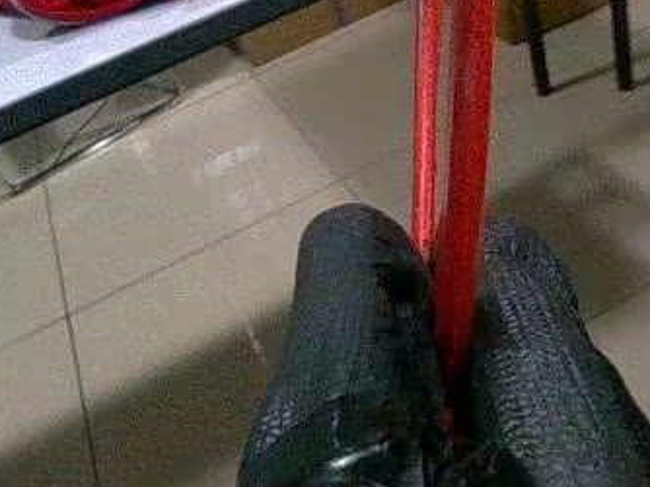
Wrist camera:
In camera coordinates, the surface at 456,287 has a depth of 7.2 centimeters.
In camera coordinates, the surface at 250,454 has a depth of 6.4 centimeters.
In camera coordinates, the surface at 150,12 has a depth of 41.6 centimeters.
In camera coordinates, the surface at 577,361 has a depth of 6.6 centimeters.
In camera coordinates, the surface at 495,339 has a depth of 6.9 centimeters.
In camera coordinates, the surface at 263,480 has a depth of 6.1 centimeters.
